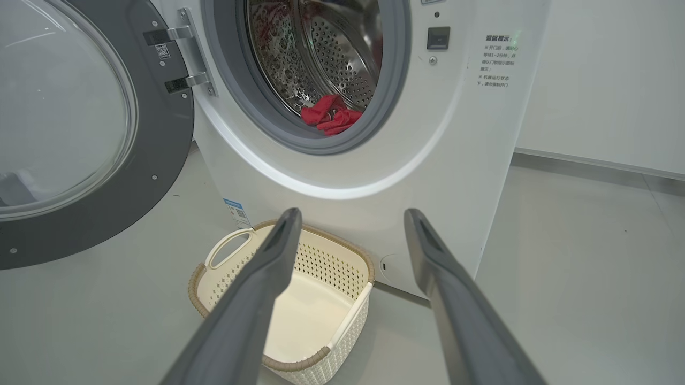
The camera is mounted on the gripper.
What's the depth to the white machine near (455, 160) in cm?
Depth: 30.7 cm.
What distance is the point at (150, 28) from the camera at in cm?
35.8 cm from the camera.
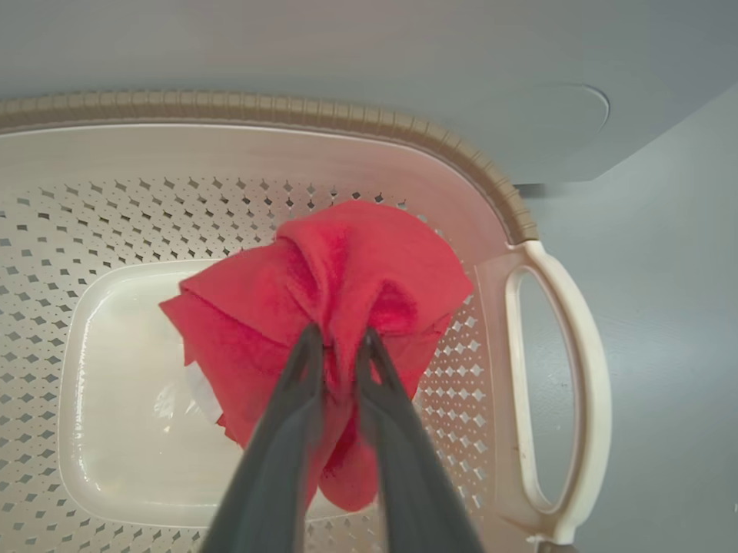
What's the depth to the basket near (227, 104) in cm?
Depth: 14.4 cm.
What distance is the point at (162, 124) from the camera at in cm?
14.3 cm from the camera.
